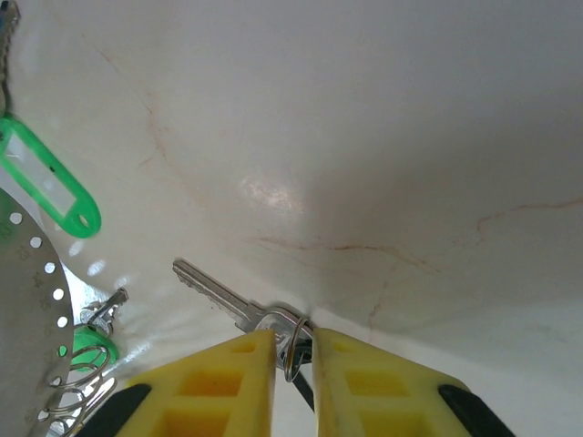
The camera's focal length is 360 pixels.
Operator: Does moving the small silver metal key at pixel (x=214, y=289) a short way to the right in the image take it farther from the green plastic tag at pixel (x=50, y=187)?
Robot: yes
Operator: Which of the small silver metal key at pixel (x=214, y=289) or the green plastic tag at pixel (x=50, y=187) has the larger y coordinate if y increases upward in the image?
Robot: the green plastic tag
Operator: To carry something from the green plastic tag at pixel (x=50, y=187) over to the small silver metal key at pixel (x=214, y=289), which direction in the camera image does the arm travel, left or right?
Robot: right
